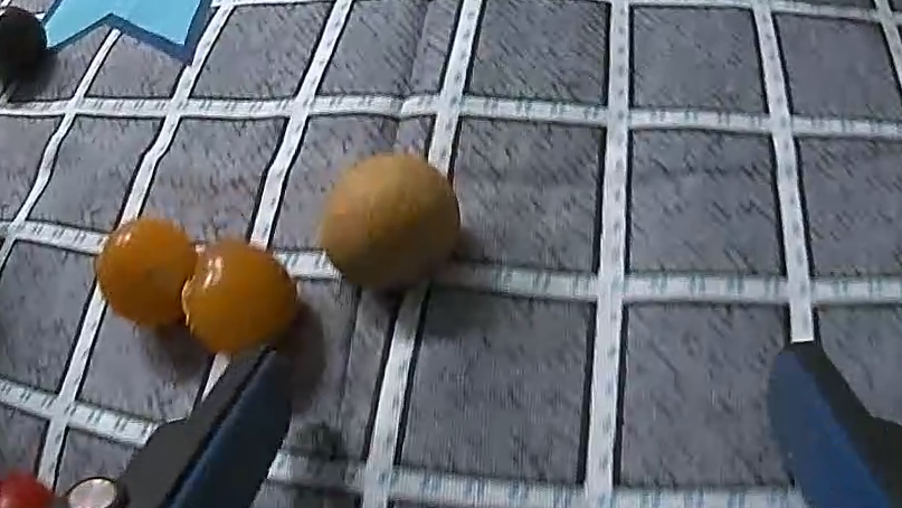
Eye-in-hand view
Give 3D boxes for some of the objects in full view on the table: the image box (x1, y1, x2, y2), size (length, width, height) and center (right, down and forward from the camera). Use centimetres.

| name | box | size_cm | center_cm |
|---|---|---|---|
| small orange fruit | [96, 216, 197, 327] | [2.1, 1.9, 1.9] | [-6.4, 0.7, 13.9] |
| brown round fruit | [317, 153, 461, 290] | [2.6, 2.0, 2.2] | [-1.1, -0.3, 13.4] |

